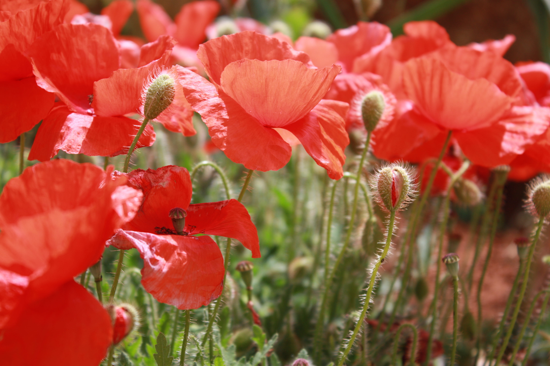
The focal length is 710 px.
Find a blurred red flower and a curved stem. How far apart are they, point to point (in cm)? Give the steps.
Blurred red flower: at (187, 252), depth ≈ 27.3 cm
Curved stem: at (225, 264), depth ≈ 32.7 cm
Gap in the image plane ≈ 1.5 cm
Depth gap = 32.7 − 27.3 = 5.4 cm
Distance = √(gap in the image plane² + depth gap²) = √(1.5² + 5.4²) = 5.6 cm
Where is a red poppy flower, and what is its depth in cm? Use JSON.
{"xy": [278, 107], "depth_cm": 30.5}
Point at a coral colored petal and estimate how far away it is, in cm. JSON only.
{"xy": [87, 135], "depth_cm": 30.5}
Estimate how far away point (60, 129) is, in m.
0.31
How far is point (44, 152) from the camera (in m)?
0.31
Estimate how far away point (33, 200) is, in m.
0.25
